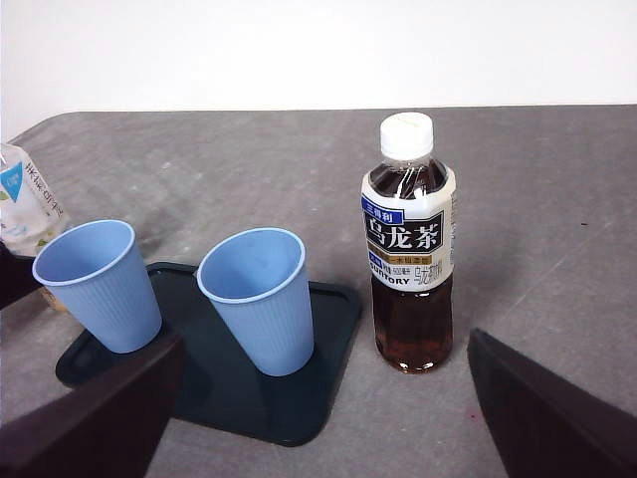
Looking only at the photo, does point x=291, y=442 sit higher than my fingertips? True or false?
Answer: false
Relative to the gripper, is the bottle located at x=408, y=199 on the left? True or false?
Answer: false
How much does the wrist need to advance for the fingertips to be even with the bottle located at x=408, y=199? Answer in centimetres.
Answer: 15.2 cm
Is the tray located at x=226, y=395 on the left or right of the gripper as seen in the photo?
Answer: left
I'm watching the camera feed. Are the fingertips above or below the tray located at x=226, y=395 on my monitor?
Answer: above
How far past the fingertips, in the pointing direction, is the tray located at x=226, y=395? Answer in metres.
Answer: 0.200 m
